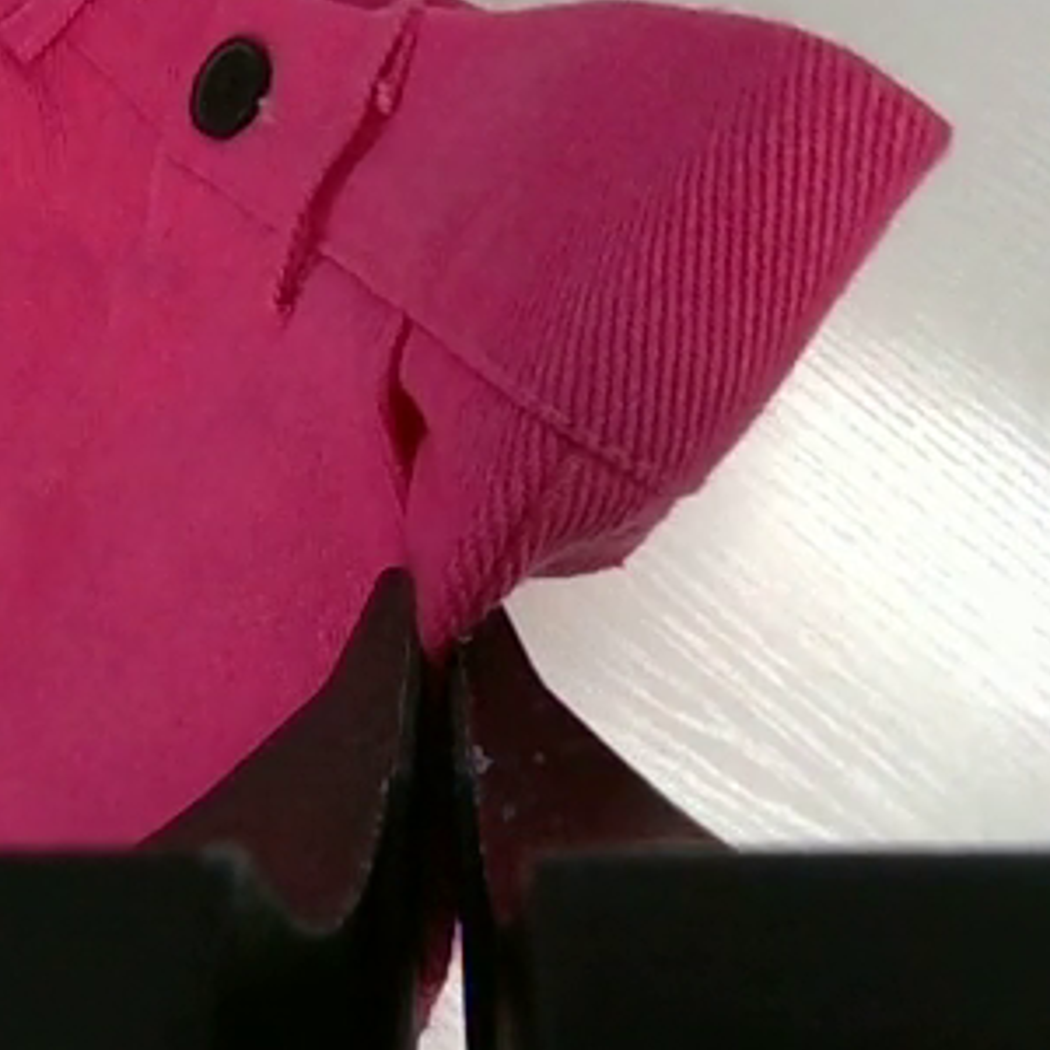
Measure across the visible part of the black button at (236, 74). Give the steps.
Actual size: about 2.2 cm
Endpoints: (206, 135), (255, 38)
Apparent size = sqrt((255 - 206)^2 + (135 - 38)^2) = 109 px
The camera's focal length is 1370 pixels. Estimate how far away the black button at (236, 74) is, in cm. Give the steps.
Distance from the camera = focal length * actual size / apparent size = 1370 * 2.2 / 109 = 27.7 cm
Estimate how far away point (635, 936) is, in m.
0.03
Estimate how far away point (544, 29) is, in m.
0.22
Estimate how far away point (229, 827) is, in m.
0.08
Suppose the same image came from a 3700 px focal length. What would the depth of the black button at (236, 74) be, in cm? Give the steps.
Distance from the camera = focal length * actual size / apparent size = 3700 * 2.2 / 109 = 74.7 cm
